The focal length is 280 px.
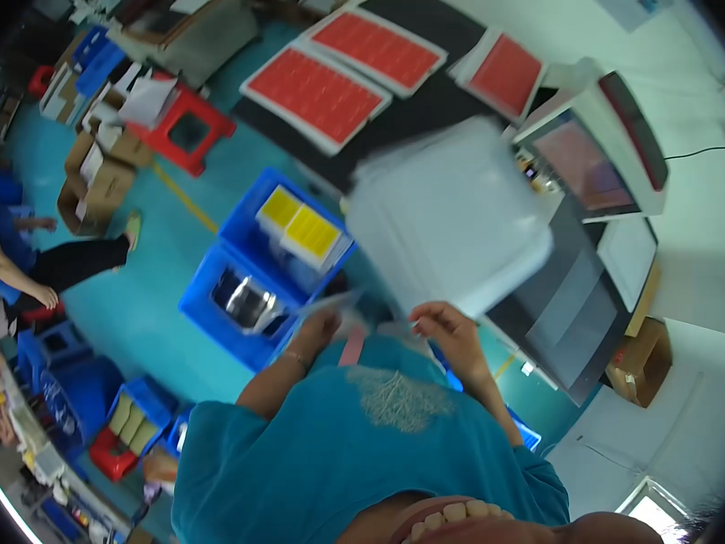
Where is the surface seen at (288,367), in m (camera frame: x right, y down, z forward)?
(-0.128, 0.164, 0.451)

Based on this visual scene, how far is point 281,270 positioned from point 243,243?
0.233 meters

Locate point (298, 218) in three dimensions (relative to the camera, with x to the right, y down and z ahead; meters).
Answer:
(-0.259, -0.220, 1.110)

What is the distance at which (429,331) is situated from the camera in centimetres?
36.9

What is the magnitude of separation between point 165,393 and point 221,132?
1581 mm

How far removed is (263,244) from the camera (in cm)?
130.3

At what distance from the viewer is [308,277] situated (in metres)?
1.262

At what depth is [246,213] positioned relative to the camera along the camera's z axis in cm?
112.3

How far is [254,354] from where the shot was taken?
119.7 centimetres

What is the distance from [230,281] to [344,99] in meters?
1.044

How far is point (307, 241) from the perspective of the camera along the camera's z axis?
111.0cm

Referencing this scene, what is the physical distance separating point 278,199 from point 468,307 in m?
0.952

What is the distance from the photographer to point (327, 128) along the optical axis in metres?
0.509

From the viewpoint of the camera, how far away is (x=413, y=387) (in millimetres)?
324

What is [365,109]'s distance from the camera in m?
0.507

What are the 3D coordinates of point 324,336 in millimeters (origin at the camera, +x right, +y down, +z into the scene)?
(-84, 142, 600)

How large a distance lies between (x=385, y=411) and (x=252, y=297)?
1102mm
